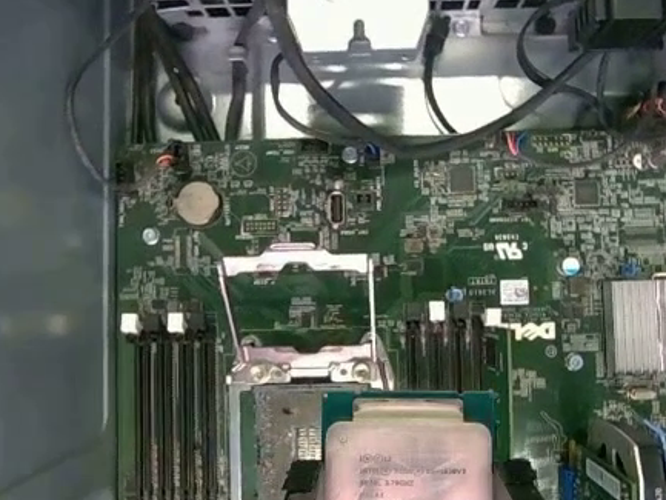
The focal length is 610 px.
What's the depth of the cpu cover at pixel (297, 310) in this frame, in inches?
11.2
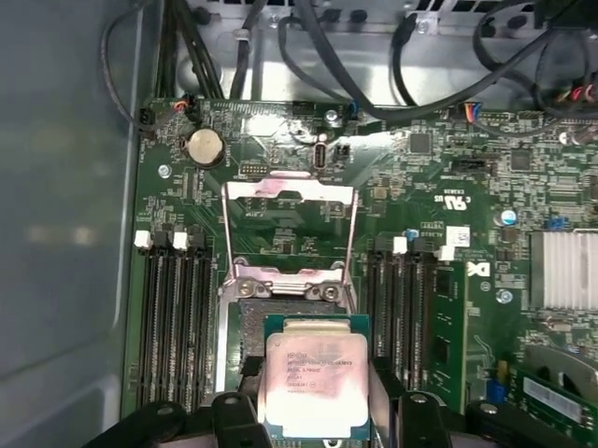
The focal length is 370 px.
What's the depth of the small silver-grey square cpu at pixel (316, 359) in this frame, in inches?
6.2
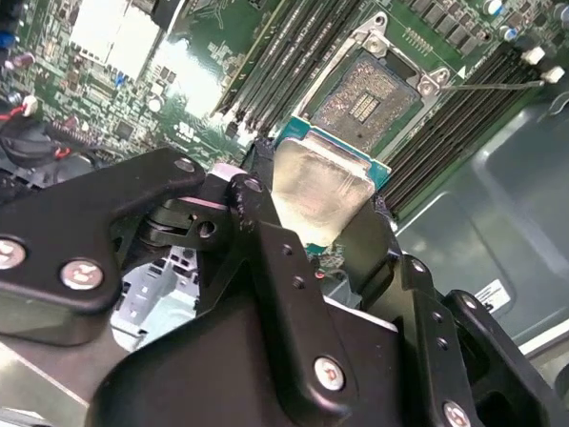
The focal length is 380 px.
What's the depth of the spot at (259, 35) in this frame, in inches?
9.3
